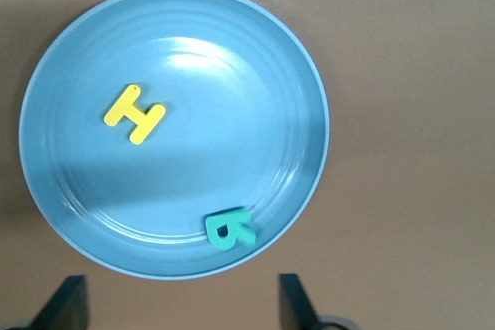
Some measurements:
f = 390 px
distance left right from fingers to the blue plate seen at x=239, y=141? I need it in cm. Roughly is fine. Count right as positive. 3
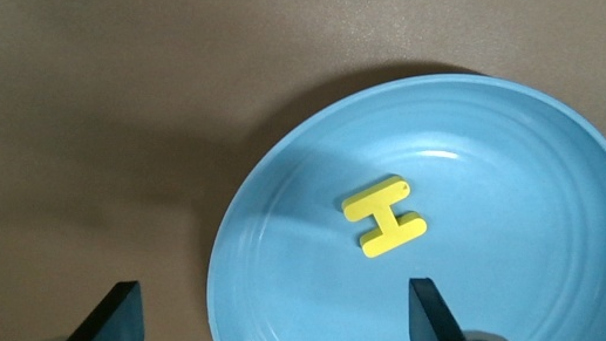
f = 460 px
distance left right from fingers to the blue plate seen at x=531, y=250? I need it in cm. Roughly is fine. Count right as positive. 12
